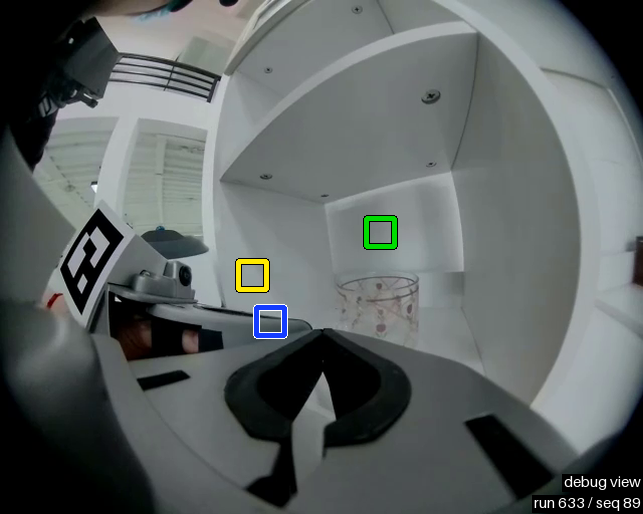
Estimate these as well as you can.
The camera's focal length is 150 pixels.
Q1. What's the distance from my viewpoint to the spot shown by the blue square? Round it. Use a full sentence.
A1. The camera's distance to the spot shown by the blue square comes out to 4 inches.

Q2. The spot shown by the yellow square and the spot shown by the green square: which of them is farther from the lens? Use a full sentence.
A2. Between the spot shown by the yellow square and the spot shown by the green square, the greater distance from the camera belongs to the spot shown by the green square.

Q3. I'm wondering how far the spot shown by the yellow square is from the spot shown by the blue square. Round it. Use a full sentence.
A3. The actual distance between the spot shown by the blue square and the spot shown by the yellow square is close to 5 inches.

